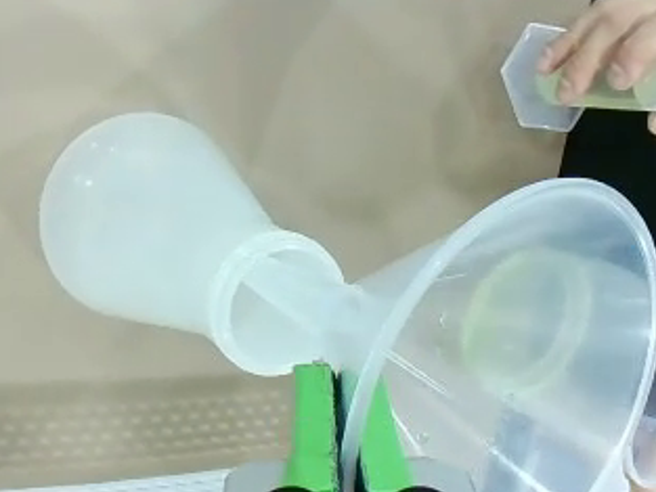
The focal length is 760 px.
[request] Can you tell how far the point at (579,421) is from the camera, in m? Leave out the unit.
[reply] 0.17
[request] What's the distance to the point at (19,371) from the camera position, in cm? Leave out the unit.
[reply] 37
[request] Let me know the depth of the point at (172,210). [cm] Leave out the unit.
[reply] 29
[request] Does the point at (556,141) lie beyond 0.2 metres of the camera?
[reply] Yes.
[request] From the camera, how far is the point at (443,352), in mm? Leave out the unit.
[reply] 181
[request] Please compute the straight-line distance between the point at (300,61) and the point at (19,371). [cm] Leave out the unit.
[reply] 23
